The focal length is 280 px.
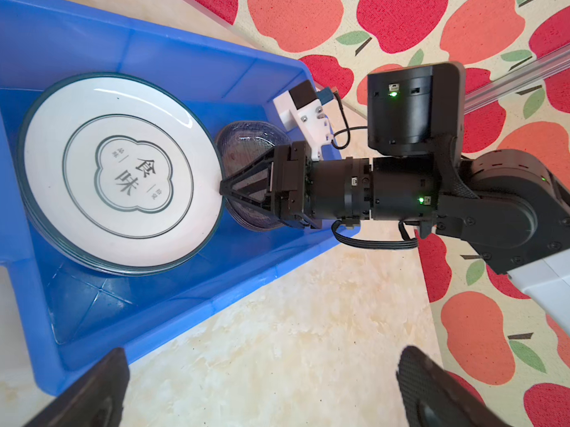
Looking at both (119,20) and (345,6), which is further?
(345,6)

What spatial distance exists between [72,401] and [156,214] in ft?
0.713

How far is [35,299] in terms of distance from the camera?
143mm

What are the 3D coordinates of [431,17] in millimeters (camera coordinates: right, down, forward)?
(280, -356, 543)

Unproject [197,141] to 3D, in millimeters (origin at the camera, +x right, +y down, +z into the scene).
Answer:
(-102, -78, 312)

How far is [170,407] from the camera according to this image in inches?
10.52

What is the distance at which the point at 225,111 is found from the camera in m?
0.395

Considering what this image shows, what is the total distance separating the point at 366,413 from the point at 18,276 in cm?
49.4

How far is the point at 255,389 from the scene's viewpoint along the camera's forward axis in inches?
13.19

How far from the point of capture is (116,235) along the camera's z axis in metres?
0.235

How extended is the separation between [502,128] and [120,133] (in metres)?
0.847

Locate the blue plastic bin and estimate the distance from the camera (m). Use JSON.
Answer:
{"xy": [14, 33], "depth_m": 0.180}

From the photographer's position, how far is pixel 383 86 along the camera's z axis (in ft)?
0.706

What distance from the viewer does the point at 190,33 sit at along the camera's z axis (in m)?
0.266

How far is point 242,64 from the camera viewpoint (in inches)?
12.98

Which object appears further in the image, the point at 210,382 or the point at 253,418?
the point at 253,418

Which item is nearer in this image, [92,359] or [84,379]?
[84,379]

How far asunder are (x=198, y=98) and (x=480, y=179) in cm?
31.9
